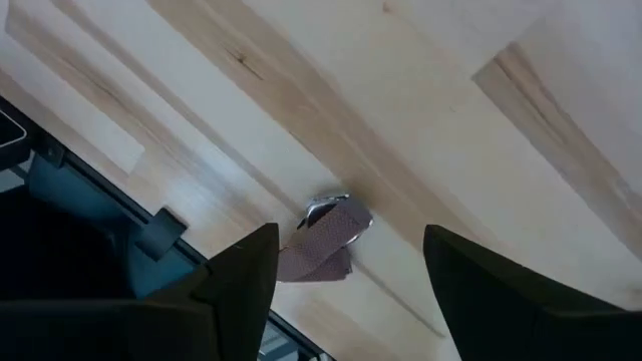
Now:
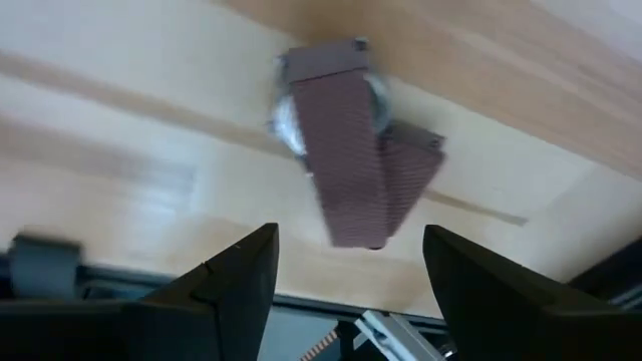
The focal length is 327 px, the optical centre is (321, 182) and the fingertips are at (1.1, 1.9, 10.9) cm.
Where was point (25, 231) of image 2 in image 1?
[168, 207]
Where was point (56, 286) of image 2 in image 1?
[159, 243]
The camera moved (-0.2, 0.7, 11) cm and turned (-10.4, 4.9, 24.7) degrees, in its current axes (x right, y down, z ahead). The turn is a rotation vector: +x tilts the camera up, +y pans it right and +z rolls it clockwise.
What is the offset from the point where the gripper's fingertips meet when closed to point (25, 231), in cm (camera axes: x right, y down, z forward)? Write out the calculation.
Same point in image 1: (168, 207)
Lens distortion: small
Without the rotation = (168, 207) rotated by (10.4, -4.9, -24.7) degrees = (149, 219)
Parallax in x = 149 - 25 = 124 px
Pixels from centre = 149 - 321 = -172 px
Depth = (focal length * move right - pixels from centre * move ahead) / parallax = (327 * (-0.2) - (-172) * 11) / 124 = (-65.4 - (-1892)) / 124 = 1826.6 / 124 = 14.7 cm
Right of the camera = (x - centre x) * depth / focal length = (25 - 321) * 14.7 / 327 = -13.3 cm
Down from the camera = (y - centre y) * depth / focal length = (231 - 182) * 14.7 / 327 = 2.2 cm
Offset = (right, down, depth) - fingertips = (-13.3, 2.2, 14.7) - (1.1, 1.9, 10.9) = (-14.4, 0.3, 3.8) cm
If I closed now, would that point be between the fingertips? no
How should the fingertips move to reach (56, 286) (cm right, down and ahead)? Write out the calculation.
Same point in image 1: (159, 243)
Lens distortion: small
Without the rotation = (159, 243) rotated by (10.4, -4.9, -24.7) degrees = (159, 254)
Parallax in x = 159 - 56 = 103 px
Pixels from centre = 159 - 321 = -162 px
Depth = (focal length * move right - pixels from centre * move ahead) / parallax = (327 * (-0.2) - (-162) * 11) / 103 = (-65.4 - (-1782)) / 103 = 1716.6 / 103 = 16.7 cm
Right of the camera = (x - centre x) * depth / focal length = (56 - 321) * 16.7 / 327 = -13.5 cm
Down from the camera = (y - centre y) * depth / focal length = (286 - 182) * 16.7 / 327 = 5.3 cm
Offset = (right, down, depth) - fingertips = (-13.5, 5.3, 16.7) - (1.1, 1.9, 10.9) = (-14.6, 3.4, 5.8) cm
If I closed now, would that point be between the fingertips? no
